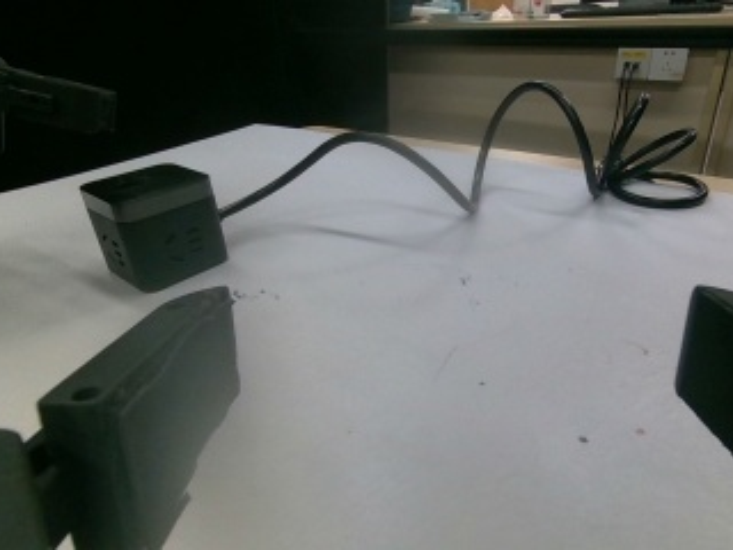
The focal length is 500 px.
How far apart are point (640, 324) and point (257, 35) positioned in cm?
128.7

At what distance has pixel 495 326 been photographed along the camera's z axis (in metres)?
0.241

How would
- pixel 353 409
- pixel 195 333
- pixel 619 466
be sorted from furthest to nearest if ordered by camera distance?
pixel 353 409 → pixel 619 466 → pixel 195 333

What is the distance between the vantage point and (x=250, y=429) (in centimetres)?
20.0

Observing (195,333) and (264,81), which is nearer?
(195,333)

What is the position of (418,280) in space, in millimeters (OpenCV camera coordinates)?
(30, 3, 287)

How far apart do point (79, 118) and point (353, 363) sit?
7.92 inches

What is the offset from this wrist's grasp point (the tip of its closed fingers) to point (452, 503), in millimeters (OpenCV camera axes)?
(9, 68, 49)

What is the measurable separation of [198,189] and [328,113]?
1325 mm

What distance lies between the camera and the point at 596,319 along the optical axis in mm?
236

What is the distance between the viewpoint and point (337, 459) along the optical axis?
0.182 meters

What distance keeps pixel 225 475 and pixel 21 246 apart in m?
0.299

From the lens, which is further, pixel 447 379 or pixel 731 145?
pixel 731 145

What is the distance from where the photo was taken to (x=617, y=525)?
0.476ft

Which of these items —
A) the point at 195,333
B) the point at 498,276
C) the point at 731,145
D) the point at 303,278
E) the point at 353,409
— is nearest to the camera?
the point at 195,333

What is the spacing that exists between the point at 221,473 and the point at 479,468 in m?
0.092

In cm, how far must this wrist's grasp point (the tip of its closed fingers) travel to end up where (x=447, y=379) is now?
10.8

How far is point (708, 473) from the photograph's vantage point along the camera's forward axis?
0.156m

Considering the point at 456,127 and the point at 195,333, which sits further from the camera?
the point at 456,127

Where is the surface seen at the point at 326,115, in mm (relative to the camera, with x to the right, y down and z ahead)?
(-120, -490, 1546)

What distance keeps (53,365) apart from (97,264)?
110 millimetres

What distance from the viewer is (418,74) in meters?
1.705

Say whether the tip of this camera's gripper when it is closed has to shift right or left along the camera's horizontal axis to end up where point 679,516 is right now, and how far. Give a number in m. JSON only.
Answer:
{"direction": "right", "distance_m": 0.077}

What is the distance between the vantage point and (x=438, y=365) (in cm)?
22.0

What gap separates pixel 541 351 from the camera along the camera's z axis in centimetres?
22.0

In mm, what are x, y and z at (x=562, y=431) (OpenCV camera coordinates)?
(73, 58, 179)

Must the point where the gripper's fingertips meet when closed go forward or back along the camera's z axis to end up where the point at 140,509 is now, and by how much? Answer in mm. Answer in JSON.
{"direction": "back", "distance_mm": 46}
